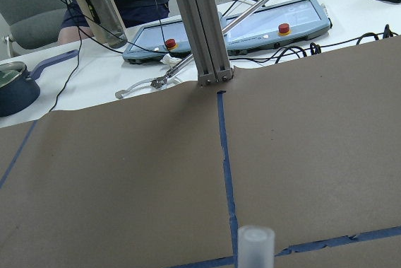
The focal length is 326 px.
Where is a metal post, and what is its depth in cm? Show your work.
Location: (205, 34)
Opposite edges: (188, 39), (221, 31)
Span in the image = √((221 − 188)² + (39 − 31)²) = 34 px
Physical span ≈ 5.9 cm
Distance from the camera = focal length × physical span ÷ span in the image = 326 × 5.9 ÷ 34 = 56.6 cm
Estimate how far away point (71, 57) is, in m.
1.09
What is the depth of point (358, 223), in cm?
37.1
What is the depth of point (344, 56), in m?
0.61
